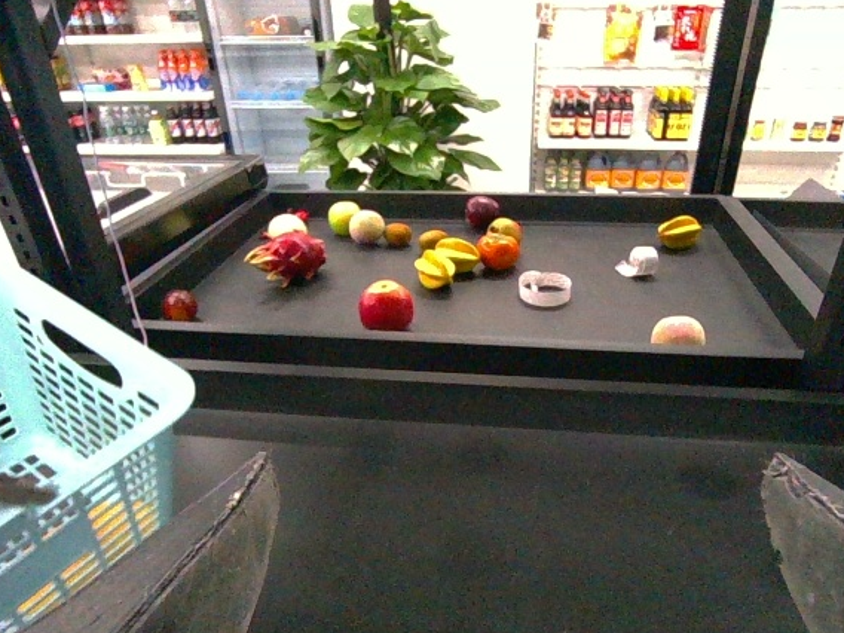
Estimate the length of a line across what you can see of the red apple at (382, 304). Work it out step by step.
Real span ≈ 9.2 cm
Endpoints: (358, 303), (413, 306)
Span in pixels = √((413 − 358)² + (306 − 303)²) = 55 px
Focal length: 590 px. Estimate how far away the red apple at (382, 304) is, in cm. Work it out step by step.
Depth = focal length × real span / span in pixels = 590 × 9.2 / 55 = 98.7 cm
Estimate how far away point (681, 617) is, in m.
0.550
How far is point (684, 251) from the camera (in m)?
1.264
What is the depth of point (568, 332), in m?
0.987
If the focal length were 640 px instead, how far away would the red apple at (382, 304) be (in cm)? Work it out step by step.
Depth = focal length × real span / span in pixels = 640 × 9.2 / 55 = 107.1 cm
